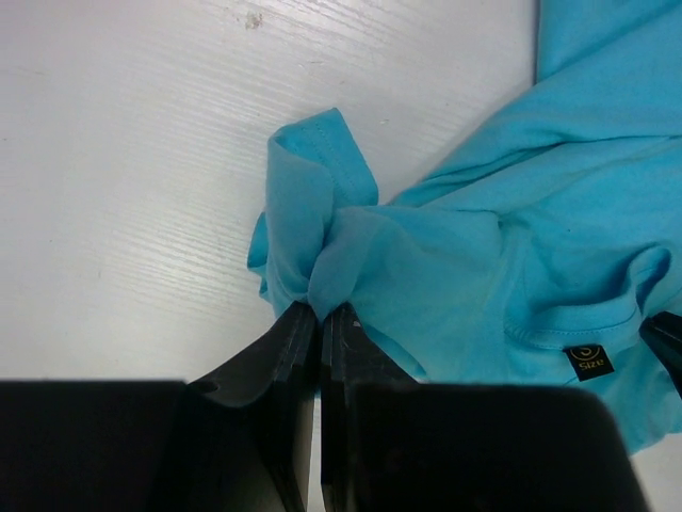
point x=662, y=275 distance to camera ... 23.4cm
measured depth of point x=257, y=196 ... 21.1cm
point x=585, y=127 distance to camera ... 19.9cm
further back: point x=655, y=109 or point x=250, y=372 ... Point x=655, y=109
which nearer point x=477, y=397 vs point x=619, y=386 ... Point x=477, y=397
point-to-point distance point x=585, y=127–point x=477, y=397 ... 21.3cm
